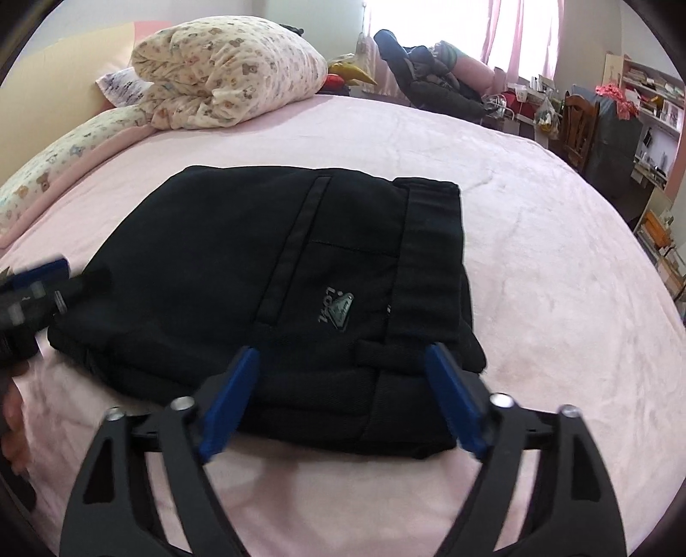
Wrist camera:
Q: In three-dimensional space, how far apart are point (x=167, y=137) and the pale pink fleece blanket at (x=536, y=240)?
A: 82.0 centimetres
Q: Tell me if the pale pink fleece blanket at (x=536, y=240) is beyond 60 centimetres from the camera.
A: no
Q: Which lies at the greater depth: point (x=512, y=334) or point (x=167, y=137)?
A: point (x=167, y=137)
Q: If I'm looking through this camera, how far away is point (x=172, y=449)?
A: 4.6 centimetres
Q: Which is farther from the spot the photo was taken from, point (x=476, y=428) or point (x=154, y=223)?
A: point (x=154, y=223)
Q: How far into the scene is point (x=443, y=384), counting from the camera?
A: 8.8 centimetres
